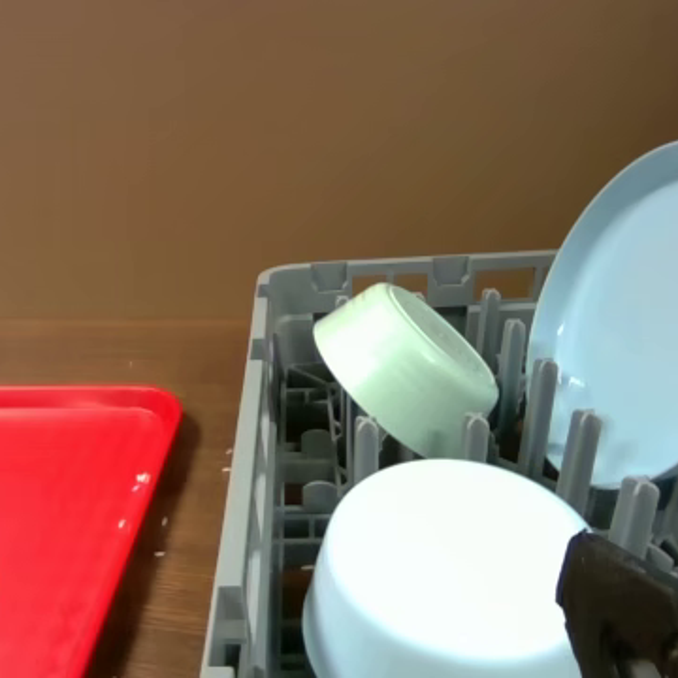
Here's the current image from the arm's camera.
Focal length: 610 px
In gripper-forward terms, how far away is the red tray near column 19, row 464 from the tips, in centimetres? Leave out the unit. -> 28.4
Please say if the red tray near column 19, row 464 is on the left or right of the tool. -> left
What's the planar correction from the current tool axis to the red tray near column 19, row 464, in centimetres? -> 18.1 to the left / 19.1 down
